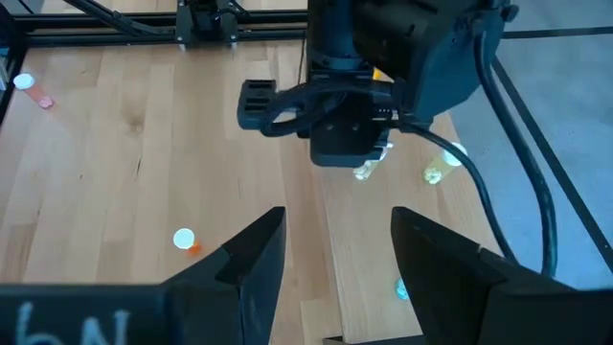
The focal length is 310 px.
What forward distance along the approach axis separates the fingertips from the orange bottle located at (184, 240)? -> 10.0 inches.
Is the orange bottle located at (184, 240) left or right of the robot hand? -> Easy: left.
